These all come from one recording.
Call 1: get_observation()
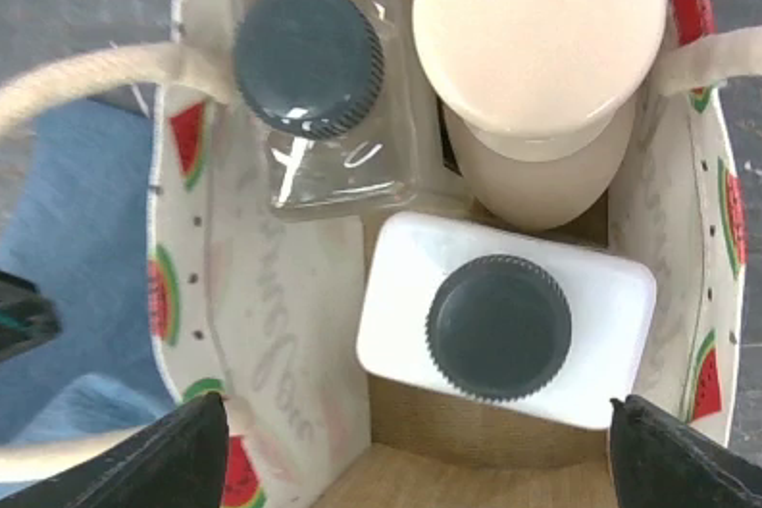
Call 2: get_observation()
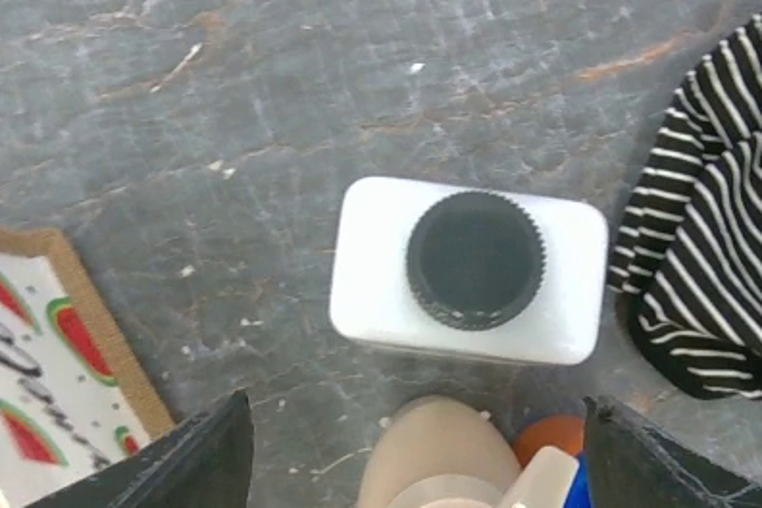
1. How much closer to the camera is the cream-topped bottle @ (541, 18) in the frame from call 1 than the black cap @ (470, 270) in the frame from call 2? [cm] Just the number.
4.9
